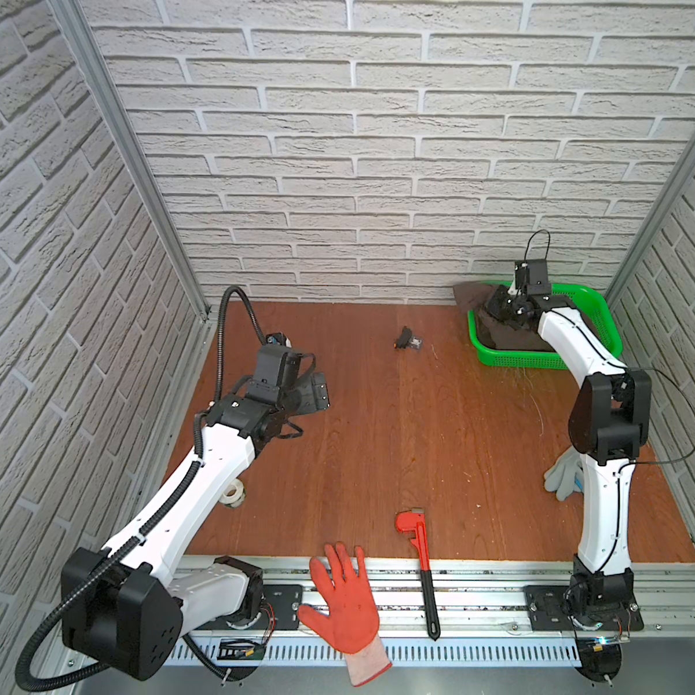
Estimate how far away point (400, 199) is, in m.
1.02
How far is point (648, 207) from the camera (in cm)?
103.5
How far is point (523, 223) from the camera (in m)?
1.07
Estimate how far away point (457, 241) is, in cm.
111.8
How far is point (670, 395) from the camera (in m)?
1.00
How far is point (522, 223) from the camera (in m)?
1.07
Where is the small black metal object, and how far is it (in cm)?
(406, 340), 114.7 cm
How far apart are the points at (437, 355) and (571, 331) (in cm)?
47.3
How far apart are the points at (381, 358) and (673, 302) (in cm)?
71.9
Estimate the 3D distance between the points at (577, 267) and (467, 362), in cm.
41.8
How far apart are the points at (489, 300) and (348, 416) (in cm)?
43.2
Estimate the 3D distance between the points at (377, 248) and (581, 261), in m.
0.57
